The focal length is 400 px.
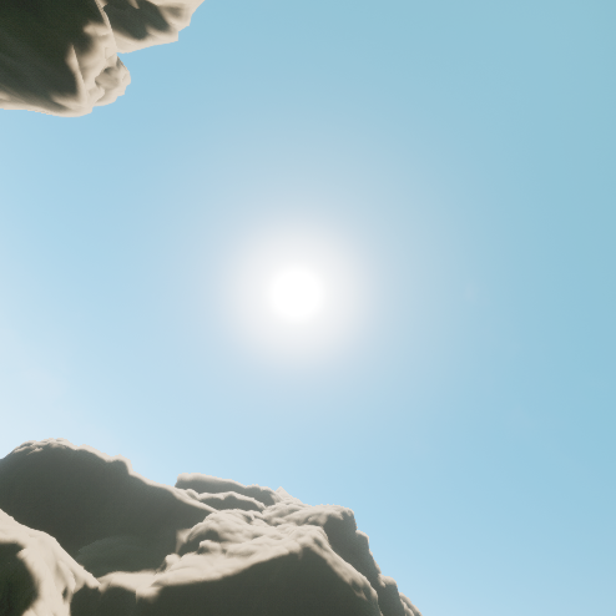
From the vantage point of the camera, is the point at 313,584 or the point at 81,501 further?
the point at 81,501

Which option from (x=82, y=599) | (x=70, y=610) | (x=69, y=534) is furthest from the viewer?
(x=69, y=534)

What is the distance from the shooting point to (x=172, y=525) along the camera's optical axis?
139 feet

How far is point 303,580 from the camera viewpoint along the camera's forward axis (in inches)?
1353

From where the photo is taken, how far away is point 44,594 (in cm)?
2091

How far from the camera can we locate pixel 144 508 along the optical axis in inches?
1707

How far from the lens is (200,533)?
1528 inches

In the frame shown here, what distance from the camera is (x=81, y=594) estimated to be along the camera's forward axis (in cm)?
2733

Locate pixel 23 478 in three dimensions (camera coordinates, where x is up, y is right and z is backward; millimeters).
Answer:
(-19570, -32620, -42384)

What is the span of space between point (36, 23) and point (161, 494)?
43506mm

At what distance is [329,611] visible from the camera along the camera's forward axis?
107 feet

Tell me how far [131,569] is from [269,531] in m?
14.9

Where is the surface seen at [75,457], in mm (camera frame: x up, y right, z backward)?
(-18516, -28744, -46260)

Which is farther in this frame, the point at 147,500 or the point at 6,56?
the point at 147,500

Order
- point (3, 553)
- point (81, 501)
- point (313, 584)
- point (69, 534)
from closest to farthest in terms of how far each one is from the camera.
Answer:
point (3, 553) < point (313, 584) < point (69, 534) < point (81, 501)

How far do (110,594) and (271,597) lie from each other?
42.8 feet

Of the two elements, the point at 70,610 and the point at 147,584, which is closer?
the point at 70,610

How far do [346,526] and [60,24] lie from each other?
5627 centimetres

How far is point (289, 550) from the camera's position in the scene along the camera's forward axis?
119ft

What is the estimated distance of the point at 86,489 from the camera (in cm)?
4358

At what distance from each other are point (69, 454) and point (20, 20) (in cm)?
4447

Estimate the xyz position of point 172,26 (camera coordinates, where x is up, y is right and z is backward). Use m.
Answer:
(19.67, -9.72, -29.42)

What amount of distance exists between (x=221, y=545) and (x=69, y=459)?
22.8 meters
